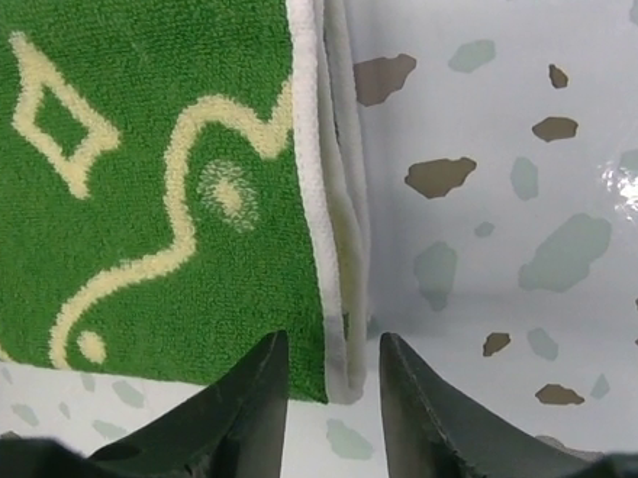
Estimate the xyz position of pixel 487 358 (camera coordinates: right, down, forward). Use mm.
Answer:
(52, 37, 171)

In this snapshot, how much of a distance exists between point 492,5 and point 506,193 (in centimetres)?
4.7

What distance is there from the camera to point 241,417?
0.088 meters

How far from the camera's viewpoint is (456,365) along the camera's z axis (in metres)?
0.175

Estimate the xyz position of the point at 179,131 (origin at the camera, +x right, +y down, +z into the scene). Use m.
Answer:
(-0.038, -0.029, 0.159)

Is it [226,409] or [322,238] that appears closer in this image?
[226,409]

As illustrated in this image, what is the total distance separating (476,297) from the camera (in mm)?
165

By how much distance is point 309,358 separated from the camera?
0.527ft

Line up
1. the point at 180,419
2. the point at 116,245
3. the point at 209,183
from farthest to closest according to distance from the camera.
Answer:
the point at 116,245
the point at 209,183
the point at 180,419

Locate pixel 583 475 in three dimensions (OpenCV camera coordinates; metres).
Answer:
(0.015, 0.014, 0.031)

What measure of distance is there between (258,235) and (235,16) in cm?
5.5

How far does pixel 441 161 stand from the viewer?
6.10 inches

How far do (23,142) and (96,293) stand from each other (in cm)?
5.2

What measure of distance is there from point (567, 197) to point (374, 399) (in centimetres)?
8.4

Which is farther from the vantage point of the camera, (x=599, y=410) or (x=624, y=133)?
(x=599, y=410)

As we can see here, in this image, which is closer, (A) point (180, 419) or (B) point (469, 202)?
(A) point (180, 419)

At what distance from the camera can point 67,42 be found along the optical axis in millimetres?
157

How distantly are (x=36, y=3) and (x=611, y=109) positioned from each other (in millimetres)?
148

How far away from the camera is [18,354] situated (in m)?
0.211

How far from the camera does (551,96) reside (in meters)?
0.140

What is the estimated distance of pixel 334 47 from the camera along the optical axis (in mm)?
145

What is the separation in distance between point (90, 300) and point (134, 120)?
6.5cm

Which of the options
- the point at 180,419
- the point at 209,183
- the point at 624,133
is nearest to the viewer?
the point at 180,419
